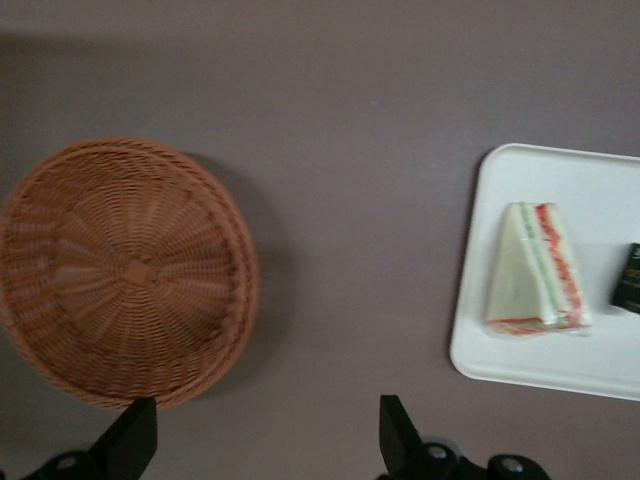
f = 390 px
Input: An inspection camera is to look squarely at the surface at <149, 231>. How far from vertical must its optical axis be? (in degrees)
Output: 2°.
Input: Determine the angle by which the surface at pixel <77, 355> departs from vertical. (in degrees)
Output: 40°.
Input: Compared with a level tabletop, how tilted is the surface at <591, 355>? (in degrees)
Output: 0°.
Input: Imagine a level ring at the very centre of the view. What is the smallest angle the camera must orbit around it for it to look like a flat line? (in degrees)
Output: 84°.
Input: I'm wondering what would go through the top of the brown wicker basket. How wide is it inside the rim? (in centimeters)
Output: 27.1 centimeters.
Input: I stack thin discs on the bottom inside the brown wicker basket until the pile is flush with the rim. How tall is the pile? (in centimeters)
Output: 4.4 centimeters.
